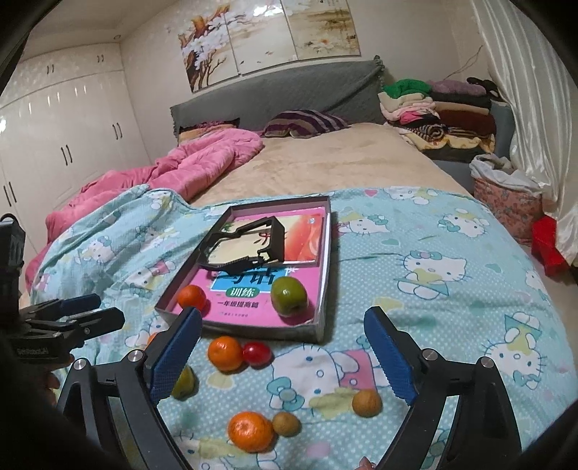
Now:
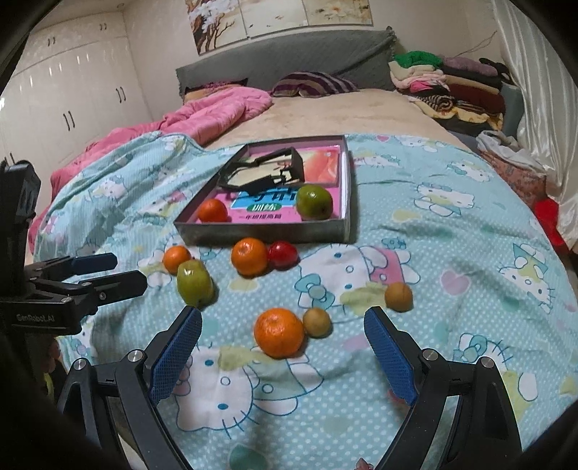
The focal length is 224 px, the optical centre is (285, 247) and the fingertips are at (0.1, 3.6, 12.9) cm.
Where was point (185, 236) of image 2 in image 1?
[167, 321]
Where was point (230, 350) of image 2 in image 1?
[208, 441]
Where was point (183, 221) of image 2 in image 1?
[163, 308]
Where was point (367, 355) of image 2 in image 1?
[325, 463]
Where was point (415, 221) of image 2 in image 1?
[396, 312]
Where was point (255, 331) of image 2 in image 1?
[228, 432]
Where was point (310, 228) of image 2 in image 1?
[282, 330]
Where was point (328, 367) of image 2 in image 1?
[291, 466]
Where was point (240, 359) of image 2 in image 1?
[217, 452]
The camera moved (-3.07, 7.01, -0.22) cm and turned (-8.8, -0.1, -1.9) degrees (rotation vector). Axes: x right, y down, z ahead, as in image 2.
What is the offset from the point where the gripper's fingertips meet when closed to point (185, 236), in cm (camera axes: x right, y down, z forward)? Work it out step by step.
In image 1: (167, 321)
Lens distortion: too large to triangulate
Depth ≈ 28.6 cm
Right of the camera ≈ -13.7 cm
Down from the camera ≈ -1.5 cm
From the fingertips = (right, down, depth) - fingertips = (-13.7, -1.5, 28.6) - (0.1, 3.6, 12.9) = (-13.8, -5.1, 15.7) cm
If I closed now, would that point be between the fingertips? no
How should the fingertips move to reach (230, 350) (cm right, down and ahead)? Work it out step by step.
In image 1: (208, 441)
Lens distortion: too large to triangulate
Depth ≈ 16.5 cm
Right of the camera ≈ -4.5 cm
Down from the camera ≈ 8.4 cm
From the fingertips = (right, down, depth) - fingertips = (-4.5, 8.4, 16.5) - (0.1, 3.6, 12.9) = (-4.6, 4.8, 3.6) cm
If I closed now, would that point be between the fingertips? no
